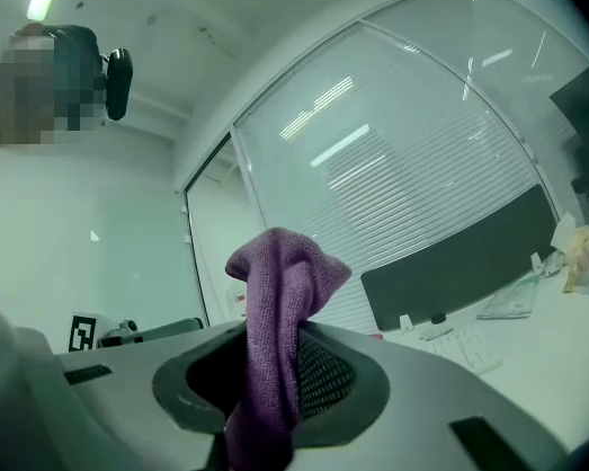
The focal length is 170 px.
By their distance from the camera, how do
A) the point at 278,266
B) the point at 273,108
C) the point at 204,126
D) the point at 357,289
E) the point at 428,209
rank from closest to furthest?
1. the point at 278,266
2. the point at 428,209
3. the point at 357,289
4. the point at 273,108
5. the point at 204,126

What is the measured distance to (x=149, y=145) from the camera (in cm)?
151.6

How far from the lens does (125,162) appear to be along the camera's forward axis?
1.216m

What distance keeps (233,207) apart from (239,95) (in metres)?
1.032

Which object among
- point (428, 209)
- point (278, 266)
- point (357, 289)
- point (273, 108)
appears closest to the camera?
point (278, 266)

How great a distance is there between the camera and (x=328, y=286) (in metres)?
0.109

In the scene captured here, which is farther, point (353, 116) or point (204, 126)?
point (204, 126)

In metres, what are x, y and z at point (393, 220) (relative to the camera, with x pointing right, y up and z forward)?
(0.399, 0.060, 0.647)

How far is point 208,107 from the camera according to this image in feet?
4.861

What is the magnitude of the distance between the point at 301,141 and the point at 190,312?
60.17 inches

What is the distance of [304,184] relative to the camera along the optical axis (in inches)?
34.19

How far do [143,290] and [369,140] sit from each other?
5.818 ft

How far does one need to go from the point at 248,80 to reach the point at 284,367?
184.9 cm

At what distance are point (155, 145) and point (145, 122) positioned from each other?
1.393 feet

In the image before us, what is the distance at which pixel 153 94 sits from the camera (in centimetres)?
136.8

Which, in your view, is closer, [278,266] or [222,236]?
[278,266]

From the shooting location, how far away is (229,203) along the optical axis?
4.602 feet

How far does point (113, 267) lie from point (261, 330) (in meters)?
1.578

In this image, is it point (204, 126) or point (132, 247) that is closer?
point (132, 247)

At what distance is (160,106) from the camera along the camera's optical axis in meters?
1.473

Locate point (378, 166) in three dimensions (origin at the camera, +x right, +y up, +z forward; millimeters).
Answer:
(371, 296, 684)

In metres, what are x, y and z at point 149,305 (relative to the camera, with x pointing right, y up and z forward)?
(-1.101, -0.555, 0.974)

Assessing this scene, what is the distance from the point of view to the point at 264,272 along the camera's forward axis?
101mm
